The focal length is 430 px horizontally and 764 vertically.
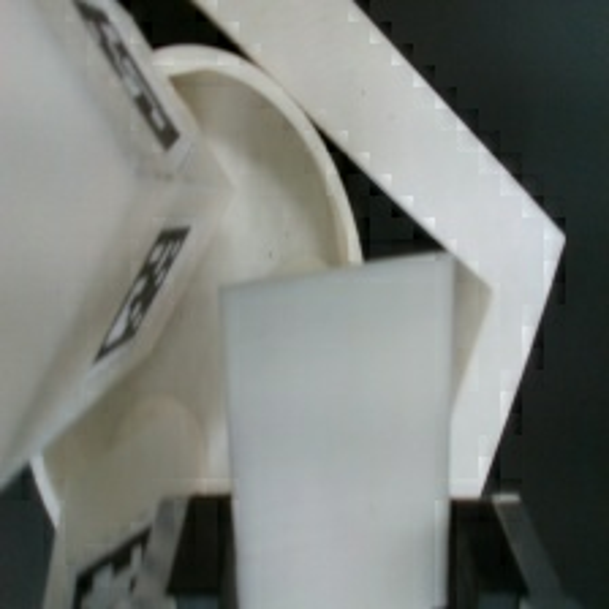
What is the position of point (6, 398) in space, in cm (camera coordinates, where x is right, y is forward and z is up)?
(-4.4, 6.3, -0.8)

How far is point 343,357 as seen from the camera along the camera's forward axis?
103 mm

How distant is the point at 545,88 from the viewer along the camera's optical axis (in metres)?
0.17

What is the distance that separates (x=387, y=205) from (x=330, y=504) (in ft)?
0.26

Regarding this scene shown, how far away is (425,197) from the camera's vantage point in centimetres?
13.4

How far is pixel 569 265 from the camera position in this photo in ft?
0.60

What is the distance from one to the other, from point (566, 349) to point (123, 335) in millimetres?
181

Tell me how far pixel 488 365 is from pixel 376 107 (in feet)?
0.21

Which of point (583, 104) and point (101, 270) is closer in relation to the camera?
point (101, 270)

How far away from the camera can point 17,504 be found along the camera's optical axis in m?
0.15

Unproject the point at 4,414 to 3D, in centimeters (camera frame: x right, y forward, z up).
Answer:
(-4.5, 6.3, -0.9)

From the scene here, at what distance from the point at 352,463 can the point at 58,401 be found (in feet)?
0.21

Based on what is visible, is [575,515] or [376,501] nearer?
[376,501]

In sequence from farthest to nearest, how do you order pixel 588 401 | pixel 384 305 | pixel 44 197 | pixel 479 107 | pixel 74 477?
pixel 588 401 > pixel 479 107 > pixel 74 477 > pixel 384 305 > pixel 44 197

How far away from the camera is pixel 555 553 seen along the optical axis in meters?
0.21

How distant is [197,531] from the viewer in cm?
10.5

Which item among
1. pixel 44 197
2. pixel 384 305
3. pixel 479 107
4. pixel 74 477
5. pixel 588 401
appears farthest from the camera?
pixel 588 401

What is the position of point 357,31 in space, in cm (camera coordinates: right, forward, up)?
(1.4, 12.0, 4.2)

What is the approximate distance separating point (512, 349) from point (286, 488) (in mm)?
89

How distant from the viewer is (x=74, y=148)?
6.0 cm

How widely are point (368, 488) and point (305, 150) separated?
0.06m

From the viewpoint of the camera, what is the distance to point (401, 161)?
5.12 inches

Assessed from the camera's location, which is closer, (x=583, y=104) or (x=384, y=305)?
(x=384, y=305)
